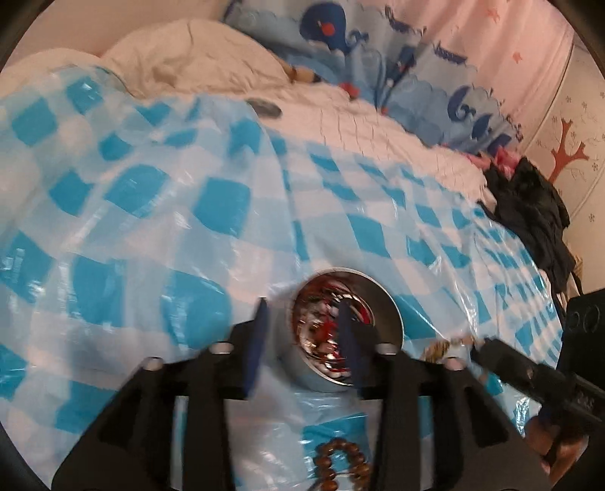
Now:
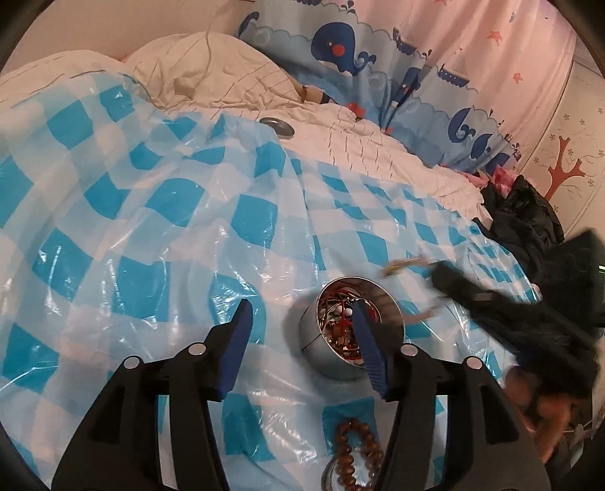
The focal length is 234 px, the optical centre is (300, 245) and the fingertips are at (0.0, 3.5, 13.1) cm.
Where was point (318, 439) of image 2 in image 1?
[296, 462]
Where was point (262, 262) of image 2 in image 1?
[230, 254]
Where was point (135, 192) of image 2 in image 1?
[100, 184]
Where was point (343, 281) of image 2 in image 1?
[328, 275]
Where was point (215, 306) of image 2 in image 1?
[170, 308]
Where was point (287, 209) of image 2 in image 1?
[263, 191]
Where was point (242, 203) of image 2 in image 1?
[210, 187]
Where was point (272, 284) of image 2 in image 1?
[243, 279]
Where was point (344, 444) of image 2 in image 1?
[328, 468]
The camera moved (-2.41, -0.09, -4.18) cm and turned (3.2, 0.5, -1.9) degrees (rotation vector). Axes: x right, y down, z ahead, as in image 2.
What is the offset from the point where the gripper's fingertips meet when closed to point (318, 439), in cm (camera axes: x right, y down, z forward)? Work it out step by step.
Match in image 1: (296, 462)
Lens distortion: too large to triangulate
Estimated depth ~ 14.7 cm
Right of the camera ~ 1.5 cm
Down from the camera ~ 16.4 cm
Offset = (right, down, depth) - fingertips = (1.5, 16.4, 14.7) - (0.0, 3.5, 13.1) = (1.5, 12.9, 1.6) cm
Would closing now pinch that exact spot? no
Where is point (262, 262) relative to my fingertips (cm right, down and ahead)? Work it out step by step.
Match in image 1: (230, 254)
Lens distortion: small
Without the rotation = (230, 254) rotated by (-3.2, -0.5, 1.9) degrees = (227, 265)
Disparity in x = 227 - 262 = -35 px
Pixels from centre = 227 - 300 = -73 px
Depth = (focal length * move right - pixels from centre * move ahead) / disparity = (234 * (-2.41) - (-73) * (-4.18)) / (-35) = (-563.94 - 305.14) / (-35) = -869.08 / (-35) = 24.8 cm
Right of the camera = (x - centre x) * depth / focal length = (262 - 300) * 24.8 / 234 = -4.0 cm
Down from the camera = (y - centre y) * depth / focal length = (262 - 245) * 24.8 / 234 = 1.8 cm
Offset = (right, down, depth) - fingertips = (-4.0, 1.8, 24.8) - (0.0, 3.5, 13.1) = (-4.0, -1.7, 11.7) cm
Would closing now pinch that exact spot? no
